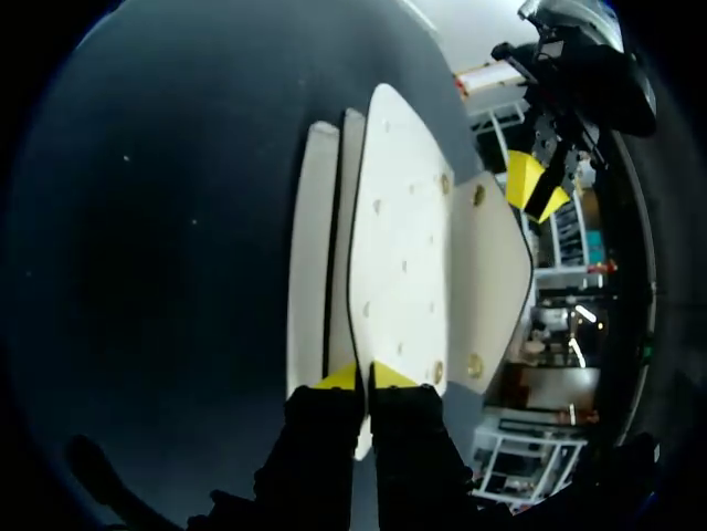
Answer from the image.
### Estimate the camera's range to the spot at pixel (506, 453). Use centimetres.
194.2 cm.

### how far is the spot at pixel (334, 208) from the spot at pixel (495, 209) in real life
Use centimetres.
12.2 cm.

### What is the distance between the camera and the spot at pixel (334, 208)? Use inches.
5.8 in.

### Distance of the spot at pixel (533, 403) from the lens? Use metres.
3.361 m.

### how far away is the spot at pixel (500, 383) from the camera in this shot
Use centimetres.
401.4 cm.

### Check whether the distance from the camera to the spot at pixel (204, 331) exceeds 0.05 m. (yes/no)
Yes.

